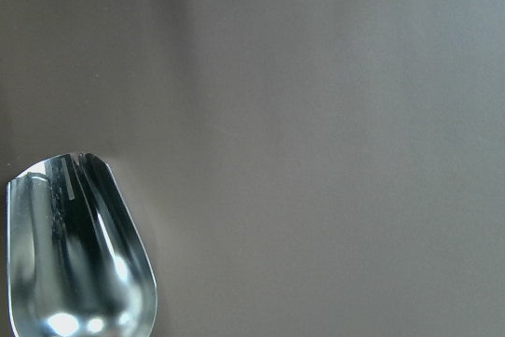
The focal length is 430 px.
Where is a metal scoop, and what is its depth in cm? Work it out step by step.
Pixel: (79, 266)
Opposite edges: (8, 286), (156, 282)
Size in pixels = √((156 - 8)² + (286 - 282)²) = 148 px
Physical size ≈ 9.7 cm
Depth = focal length · physical size / size in pixels = 430 · 9.7 / 148 = 28.2 cm
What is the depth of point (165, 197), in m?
0.31
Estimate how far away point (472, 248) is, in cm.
32.3
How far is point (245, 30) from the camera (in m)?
0.30
